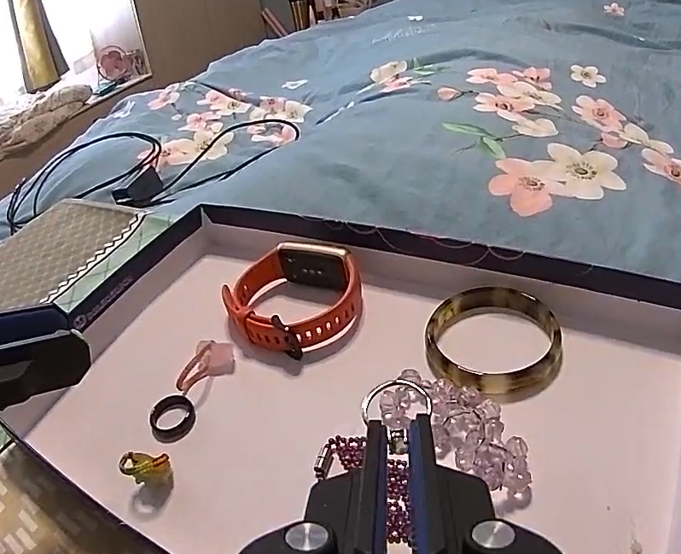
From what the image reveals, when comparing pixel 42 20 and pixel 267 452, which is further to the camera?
pixel 42 20

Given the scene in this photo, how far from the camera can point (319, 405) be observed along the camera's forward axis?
22.1cm

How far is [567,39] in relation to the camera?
0.878 metres

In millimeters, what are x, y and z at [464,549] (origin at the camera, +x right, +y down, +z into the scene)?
(19, 43, 73)

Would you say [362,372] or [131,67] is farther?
[131,67]

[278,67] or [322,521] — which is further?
[278,67]

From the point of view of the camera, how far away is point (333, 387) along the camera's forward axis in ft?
0.745

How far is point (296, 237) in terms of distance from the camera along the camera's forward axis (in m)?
0.301

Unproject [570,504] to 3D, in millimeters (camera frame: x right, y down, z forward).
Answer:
(81, 81, 161)

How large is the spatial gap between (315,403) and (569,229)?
290 mm

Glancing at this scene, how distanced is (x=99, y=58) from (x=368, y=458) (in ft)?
9.112

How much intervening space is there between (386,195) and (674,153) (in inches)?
14.88

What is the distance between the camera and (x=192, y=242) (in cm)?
32.9

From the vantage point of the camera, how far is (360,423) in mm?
208

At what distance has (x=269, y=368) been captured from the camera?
0.800 feet

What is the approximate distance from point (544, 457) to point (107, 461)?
188mm

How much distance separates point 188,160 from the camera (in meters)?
0.771

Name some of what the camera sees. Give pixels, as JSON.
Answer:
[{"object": "black ring", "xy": [175, 416]}, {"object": "silver ring", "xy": [397, 399]}]
